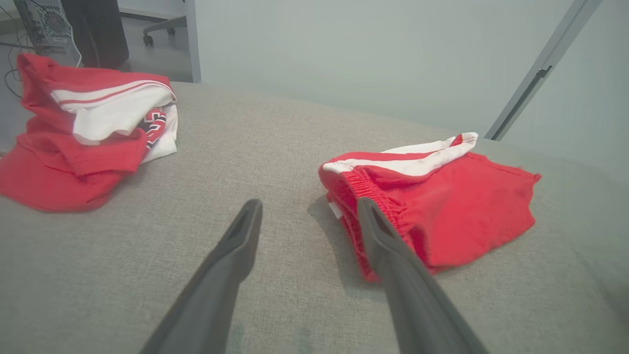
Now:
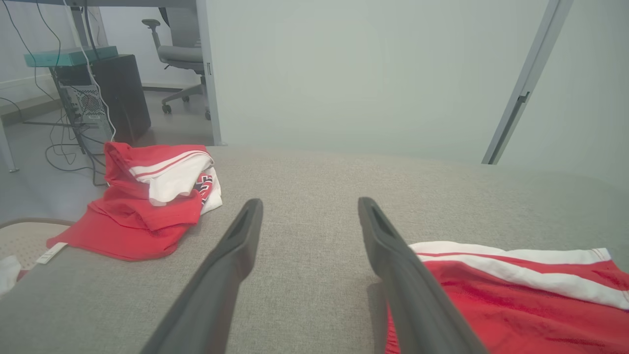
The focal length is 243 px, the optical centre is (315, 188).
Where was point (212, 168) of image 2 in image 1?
[173, 106]
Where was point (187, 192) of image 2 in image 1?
[127, 131]
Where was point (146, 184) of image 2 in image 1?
[73, 114]
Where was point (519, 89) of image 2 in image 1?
[540, 63]
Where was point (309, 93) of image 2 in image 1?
[306, 33]
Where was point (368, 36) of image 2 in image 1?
out of view
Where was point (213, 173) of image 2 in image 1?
[172, 112]
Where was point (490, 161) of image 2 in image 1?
[492, 139]
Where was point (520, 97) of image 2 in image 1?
[540, 71]
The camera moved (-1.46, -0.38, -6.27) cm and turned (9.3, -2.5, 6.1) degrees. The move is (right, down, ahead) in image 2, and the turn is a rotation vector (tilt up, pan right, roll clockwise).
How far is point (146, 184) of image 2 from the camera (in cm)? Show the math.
In image 1: (73, 114)
Lens distortion: too large to triangulate
Depth ≈ 30.7 cm
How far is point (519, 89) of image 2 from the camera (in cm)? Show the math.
In image 1: (540, 63)
Lens distortion: too large to triangulate
Depth ≈ 75.5 cm
